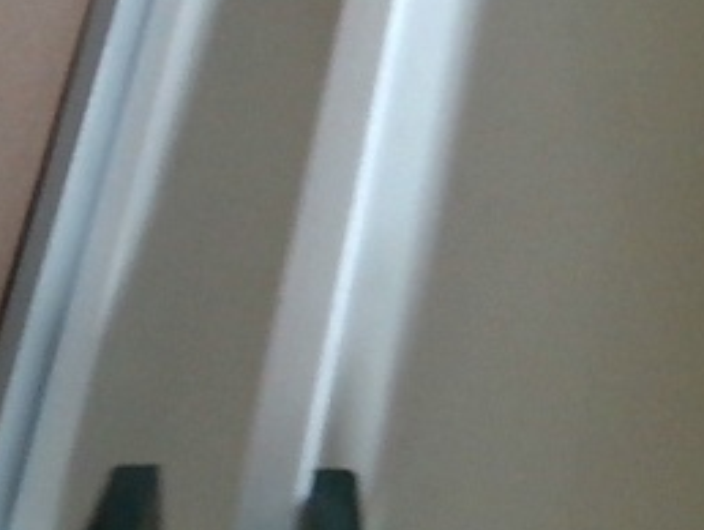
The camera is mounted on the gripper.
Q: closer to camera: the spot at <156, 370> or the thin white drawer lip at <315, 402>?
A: The thin white drawer lip at <315, 402>
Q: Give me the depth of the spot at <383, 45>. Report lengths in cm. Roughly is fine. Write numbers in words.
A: Sixteen centimetres
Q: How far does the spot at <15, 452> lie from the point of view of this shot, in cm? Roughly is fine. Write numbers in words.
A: Twenty centimetres
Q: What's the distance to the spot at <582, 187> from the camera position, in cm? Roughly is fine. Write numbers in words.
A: Twenty centimetres
